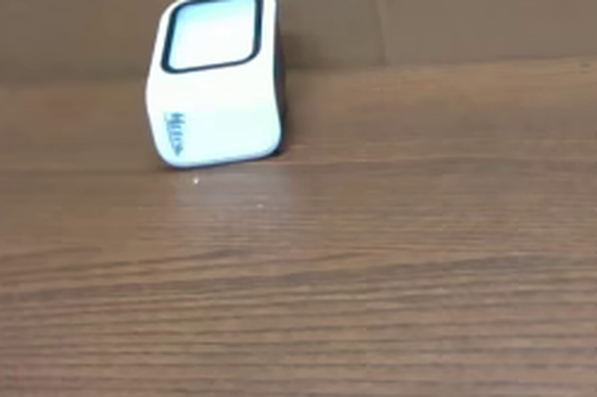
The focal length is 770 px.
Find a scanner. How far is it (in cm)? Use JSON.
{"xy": [220, 82], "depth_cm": 51.7}
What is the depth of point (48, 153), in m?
0.599
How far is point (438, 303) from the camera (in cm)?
37.5
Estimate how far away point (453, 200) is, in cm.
45.5
